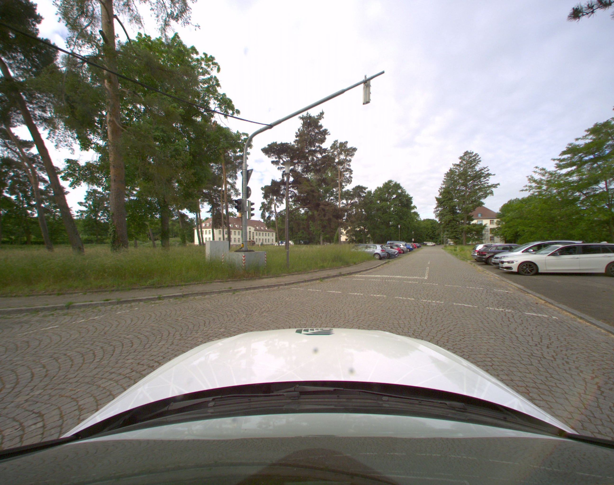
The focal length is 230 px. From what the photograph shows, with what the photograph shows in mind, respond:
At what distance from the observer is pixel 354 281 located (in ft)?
31.3

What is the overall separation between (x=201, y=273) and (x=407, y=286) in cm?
784

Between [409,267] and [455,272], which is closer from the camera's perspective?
[455,272]

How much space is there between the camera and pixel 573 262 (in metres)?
10.1

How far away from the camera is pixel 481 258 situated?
16.0 metres

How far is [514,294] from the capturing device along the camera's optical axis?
23.3 feet

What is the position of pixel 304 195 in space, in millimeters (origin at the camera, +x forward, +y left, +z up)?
(26174, 752, 5086)

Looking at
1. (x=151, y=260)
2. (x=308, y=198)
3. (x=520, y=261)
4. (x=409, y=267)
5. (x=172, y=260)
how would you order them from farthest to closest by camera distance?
(x=308, y=198)
(x=409, y=267)
(x=520, y=261)
(x=172, y=260)
(x=151, y=260)

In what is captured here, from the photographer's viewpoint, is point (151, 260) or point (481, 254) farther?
point (481, 254)

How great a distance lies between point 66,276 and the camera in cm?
767

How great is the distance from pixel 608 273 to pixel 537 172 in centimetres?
1412

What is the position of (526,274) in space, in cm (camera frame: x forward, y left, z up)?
(1080, -1010, -155)

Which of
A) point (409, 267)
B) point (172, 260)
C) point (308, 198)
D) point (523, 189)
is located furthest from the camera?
point (308, 198)

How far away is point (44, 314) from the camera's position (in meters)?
5.56

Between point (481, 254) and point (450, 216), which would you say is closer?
point (481, 254)

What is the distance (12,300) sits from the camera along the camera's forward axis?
631cm

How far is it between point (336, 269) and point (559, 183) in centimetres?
1681

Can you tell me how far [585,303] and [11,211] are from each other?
108630 mm

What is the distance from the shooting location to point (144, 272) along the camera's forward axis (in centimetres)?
828

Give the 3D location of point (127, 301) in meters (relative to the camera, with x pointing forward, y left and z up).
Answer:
(6.40, 5.13, -1.65)

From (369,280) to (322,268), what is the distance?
3682 millimetres

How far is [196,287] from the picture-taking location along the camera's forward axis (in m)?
8.06

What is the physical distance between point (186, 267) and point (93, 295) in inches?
110
